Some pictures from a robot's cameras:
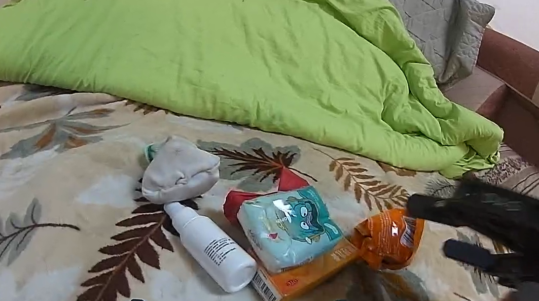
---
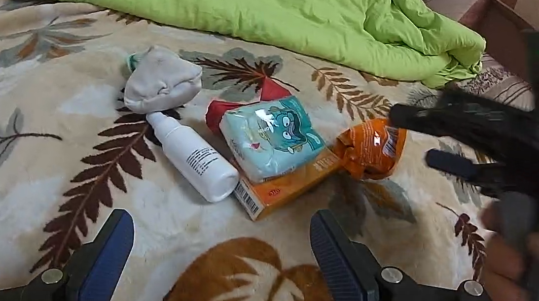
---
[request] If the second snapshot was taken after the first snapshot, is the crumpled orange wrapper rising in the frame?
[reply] yes
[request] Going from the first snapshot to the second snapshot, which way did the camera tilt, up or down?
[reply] down
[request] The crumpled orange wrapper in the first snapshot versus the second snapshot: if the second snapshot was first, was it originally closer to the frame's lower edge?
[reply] no
